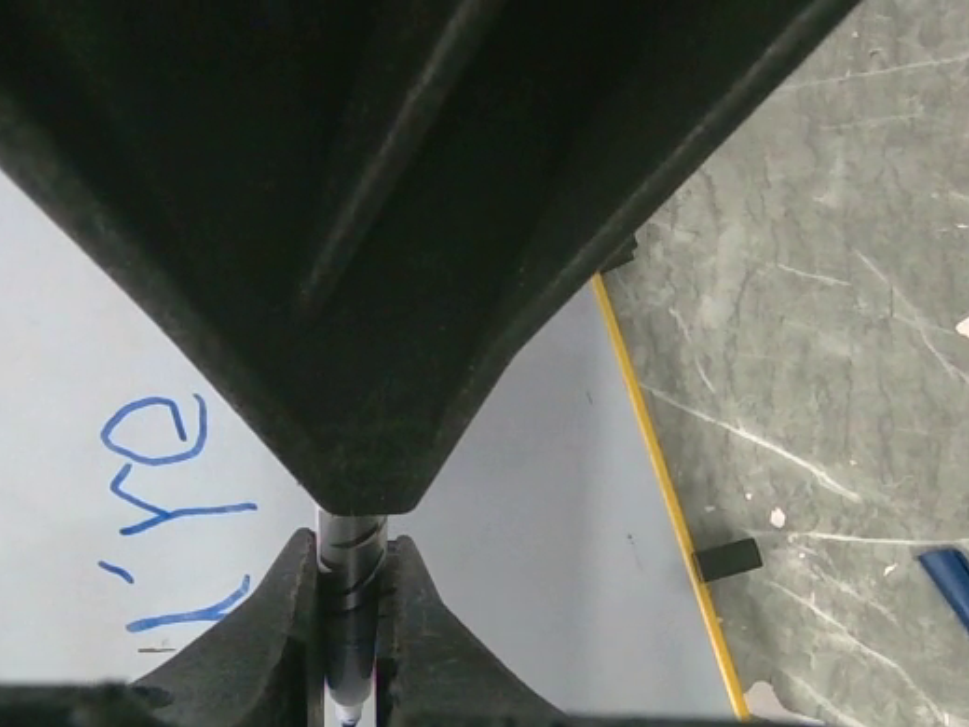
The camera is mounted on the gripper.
Prompt: What direction, left or right, puts the gripper in line with the board at column 504, row 504?
Response: Right

Prompt: Determine the axial distance between the fingertips and the board at column 504, row 504.
Response: 10.6 centimetres

Prompt: What distance separates the marker at column 349, row 625 from the camera?
Response: 9.9 centimetres

